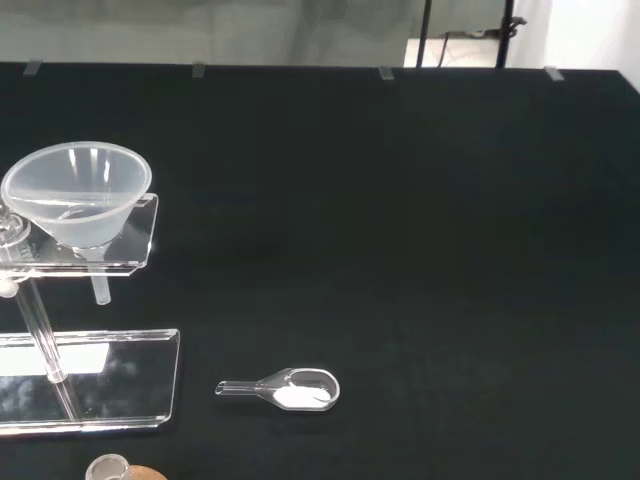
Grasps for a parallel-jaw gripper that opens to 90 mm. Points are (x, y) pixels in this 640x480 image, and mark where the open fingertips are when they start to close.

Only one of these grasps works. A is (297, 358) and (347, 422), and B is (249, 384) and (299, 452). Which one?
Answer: A

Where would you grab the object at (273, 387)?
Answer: [[299, 364], [331, 425]]

